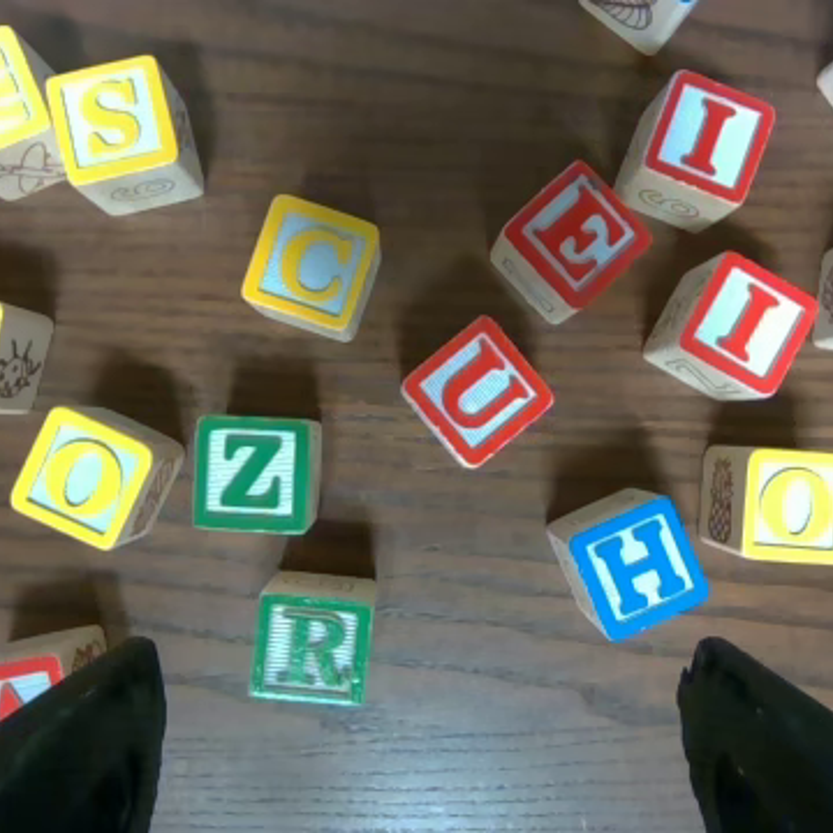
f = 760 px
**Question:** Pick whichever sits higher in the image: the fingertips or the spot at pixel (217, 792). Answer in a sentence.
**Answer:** The fingertips are higher in the image.

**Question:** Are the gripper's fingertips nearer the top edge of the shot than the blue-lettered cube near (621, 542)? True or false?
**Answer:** False.

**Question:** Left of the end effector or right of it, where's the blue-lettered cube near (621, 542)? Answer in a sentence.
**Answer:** Aligning the TCP with the blue-lettered cube near (621, 542) requires a shift to the right.

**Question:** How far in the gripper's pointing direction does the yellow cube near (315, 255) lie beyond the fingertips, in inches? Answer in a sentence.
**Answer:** The approach depth from the fingertips to the yellow cube near (315, 255) is about 4.9 inches.

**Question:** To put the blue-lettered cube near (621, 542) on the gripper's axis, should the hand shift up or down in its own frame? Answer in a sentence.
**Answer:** For pointing at the blue-lettered cube near (621, 542), the required vertical shift in the gripper frame is down.

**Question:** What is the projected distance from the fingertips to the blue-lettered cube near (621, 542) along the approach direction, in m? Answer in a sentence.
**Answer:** Along where the gripper points, the separation between its tips and the blue-lettered cube near (621, 542) is 0.093 meters.

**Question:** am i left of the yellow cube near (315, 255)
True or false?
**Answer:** False.

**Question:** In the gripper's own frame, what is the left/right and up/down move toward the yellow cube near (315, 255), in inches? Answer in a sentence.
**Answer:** In the gripper frame, pointing the fingers straight at the yellow cube near (315, 255) calls for a shift of 1.0 inches to the left and 0.9 inches up.

